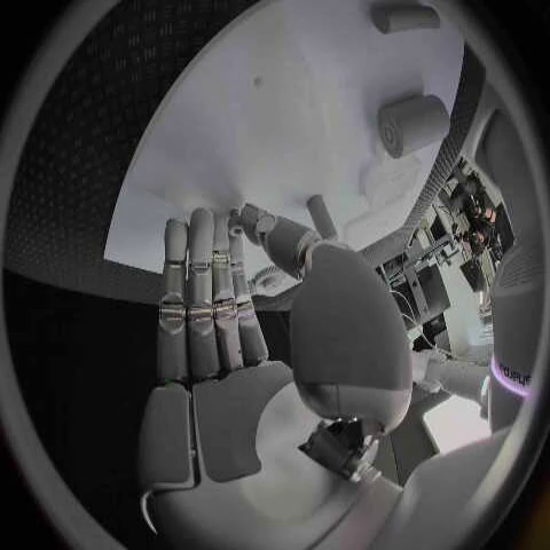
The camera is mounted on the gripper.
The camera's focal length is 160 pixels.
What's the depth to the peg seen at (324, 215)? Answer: 12cm
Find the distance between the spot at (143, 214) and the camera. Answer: 10cm
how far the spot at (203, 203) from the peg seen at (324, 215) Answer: 10cm
